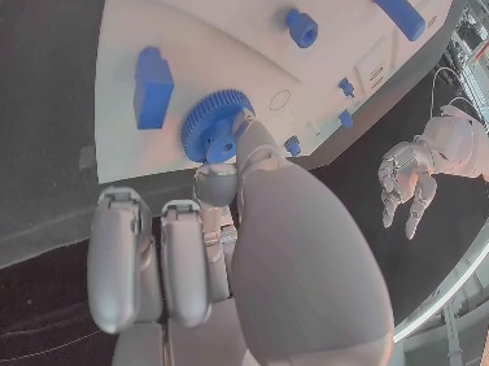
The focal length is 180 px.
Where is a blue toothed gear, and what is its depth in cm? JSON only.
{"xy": [206, 130], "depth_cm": 12.8}
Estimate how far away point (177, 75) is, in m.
0.091
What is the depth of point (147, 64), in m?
0.063
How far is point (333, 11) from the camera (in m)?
0.102
